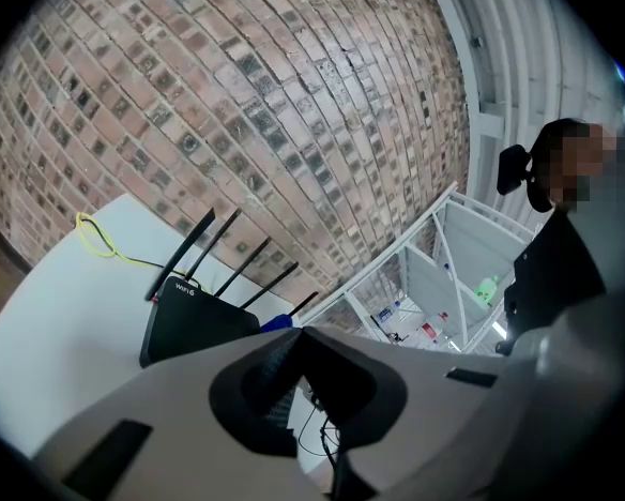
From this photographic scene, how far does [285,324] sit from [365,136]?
0.66 meters

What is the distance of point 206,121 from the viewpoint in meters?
0.29

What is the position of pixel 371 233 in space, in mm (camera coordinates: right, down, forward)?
(307, -84, 809)

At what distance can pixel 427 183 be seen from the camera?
0.80m

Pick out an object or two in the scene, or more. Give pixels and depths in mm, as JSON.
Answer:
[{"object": "router", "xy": [192, 317], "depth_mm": 241}]

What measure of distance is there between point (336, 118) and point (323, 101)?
0.07 metres

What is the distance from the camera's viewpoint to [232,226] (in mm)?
481

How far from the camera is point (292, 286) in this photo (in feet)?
2.51

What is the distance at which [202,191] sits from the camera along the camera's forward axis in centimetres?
38.3

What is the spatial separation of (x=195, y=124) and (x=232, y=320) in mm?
496

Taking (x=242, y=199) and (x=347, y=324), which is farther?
(x=347, y=324)

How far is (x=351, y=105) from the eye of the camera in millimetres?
415

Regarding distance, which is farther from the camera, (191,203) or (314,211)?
(314,211)

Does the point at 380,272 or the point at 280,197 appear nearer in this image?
the point at 280,197

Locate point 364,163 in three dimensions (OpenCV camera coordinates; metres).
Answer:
(0.202, -0.332, 0.560)

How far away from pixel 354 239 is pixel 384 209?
0.699 feet

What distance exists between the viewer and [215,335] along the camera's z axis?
0.861ft

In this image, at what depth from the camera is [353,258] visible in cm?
85.2
